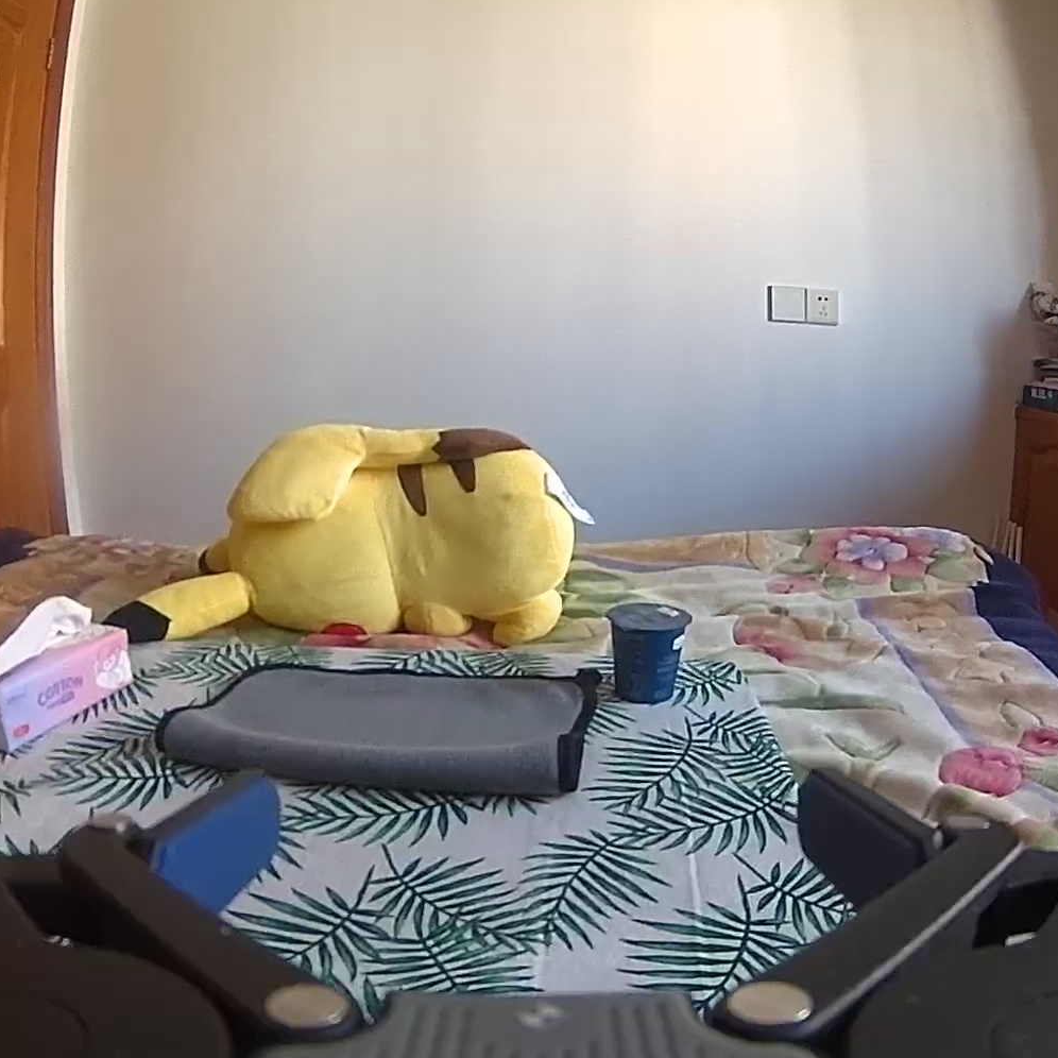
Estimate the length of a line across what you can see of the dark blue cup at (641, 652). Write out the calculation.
Physical size ≈ 5.3 cm
Opposite edges: (613, 649), (679, 657)
Apparent size = sqrt((679 - 613)^2 + (657 - 649)^2) = 66 px
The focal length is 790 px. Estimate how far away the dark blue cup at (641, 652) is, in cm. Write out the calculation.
Depth = focal length * physical size / apparent size = 790 * 5.3 / 66 = 63.4 cm
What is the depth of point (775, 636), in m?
0.81
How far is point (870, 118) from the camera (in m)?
1.51
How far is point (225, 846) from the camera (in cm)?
10.5
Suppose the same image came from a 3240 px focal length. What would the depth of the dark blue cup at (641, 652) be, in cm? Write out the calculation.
Depth = focal length * physical size / apparent size = 3240 * 5.3 / 66 = 260.2 cm
